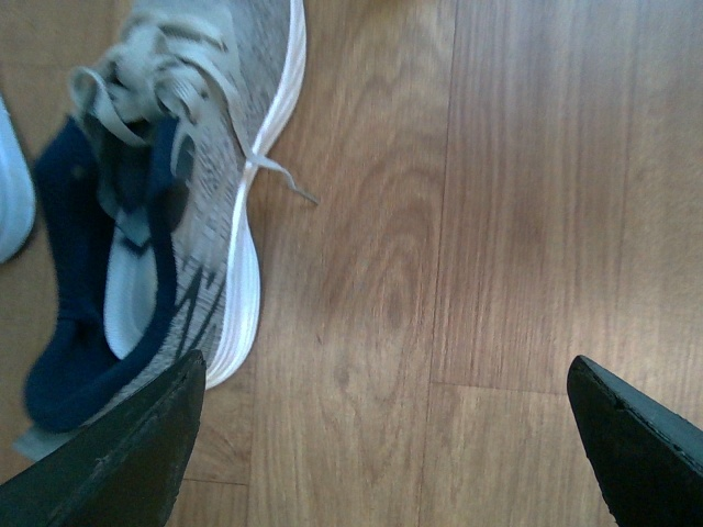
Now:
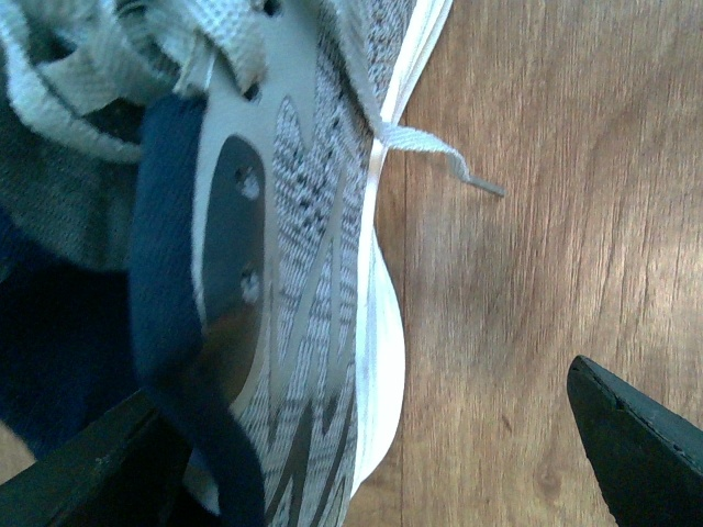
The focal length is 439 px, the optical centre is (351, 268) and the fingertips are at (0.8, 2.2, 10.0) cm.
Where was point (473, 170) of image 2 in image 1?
[303, 190]
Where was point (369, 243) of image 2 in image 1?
[239, 209]
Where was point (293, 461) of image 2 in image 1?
[191, 290]
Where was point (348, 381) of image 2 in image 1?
[222, 270]
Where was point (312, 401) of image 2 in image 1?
[203, 266]
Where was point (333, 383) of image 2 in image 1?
[214, 265]
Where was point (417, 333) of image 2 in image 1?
[269, 283]
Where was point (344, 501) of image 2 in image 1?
[214, 343]
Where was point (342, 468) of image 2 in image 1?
[214, 317]
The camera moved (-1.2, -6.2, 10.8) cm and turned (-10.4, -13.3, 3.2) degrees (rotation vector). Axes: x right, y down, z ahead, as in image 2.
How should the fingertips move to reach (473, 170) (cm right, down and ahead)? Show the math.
Match in image 1: (303, 190)
Lens distortion: small
Without the rotation = (303, 190) rotated by (10.4, 13.3, -3.2) degrees = (399, 104)
Parallax in x = 399 − 473 = -74 px
Pixels from centre = 399 − 351 = 48 px
Depth = (focal length × move right − pixels from centre × move ahead) / parallax = (439 × (-1.2) − 48 × 10.8) / (-74) = (-526.8 − 518.4) / (-74) = -1045.2 / (-74) = 14.1 cm
Right of the camera = (x − centre x) × depth / focal length = (473 − 351) × 14.1 / 439 = 3.9 cm
Down from the camera = (y − centre y) × depth / focal length = (170 − 268) × 14.1 / 439 = -3.1 cm
Offset = (right, down, depth) − fingertips = (3.9, -3.1, 14.1) − (0.8, 2.2, 10.0) = (3.1, -5.3, 4.1) cm
Between the fingers? no
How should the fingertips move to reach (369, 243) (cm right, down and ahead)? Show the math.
Match in image 1: (239, 209)
Lens distortion: small
Without the rotation = (239, 209) rotated by (10.4, 13.3, -3.2) degrees = (336, 132)
Parallax in y = 132 − 243 = -111 px
Pixels from centre = 132 − 268 = -136 px
Depth = (focal length × move down − pixels from centre × move ahead) / parallax = (439 × (-6.2) − (-136) × 10.8) / (-111) = (-2721.8 − (-1468.8)) / (-111) = -1253 / (-111) = 11.3 cm
Right of the camera = (x − centre x) × depth / focal length = (369 − 351) × 11.3 / 439 = 0.5 cm
Down from the camera = (y − centre y) × depth / focal length = (243 − 268) × 11.3 / 439 = -0.6 cm
Offset = (right, down, depth) − fingertips = (0.5, -0.6, 11.3) − (0.8, 2.2, 10.0) = (-0.3, -2.8, 1.3) cm
Between the fingers? no
